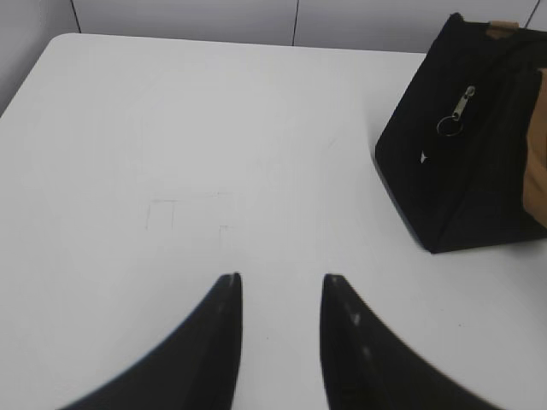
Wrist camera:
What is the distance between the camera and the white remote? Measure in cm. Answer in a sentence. There isn't a white remote in this view.
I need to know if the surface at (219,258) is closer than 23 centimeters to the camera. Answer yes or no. no
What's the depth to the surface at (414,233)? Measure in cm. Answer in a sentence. From the viewpoint of this photo, the surface at (414,233) is 45.3 centimeters away.
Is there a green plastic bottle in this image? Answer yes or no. no
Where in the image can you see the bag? (461,171)
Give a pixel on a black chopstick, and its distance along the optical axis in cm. This photo doesn't show any black chopstick.
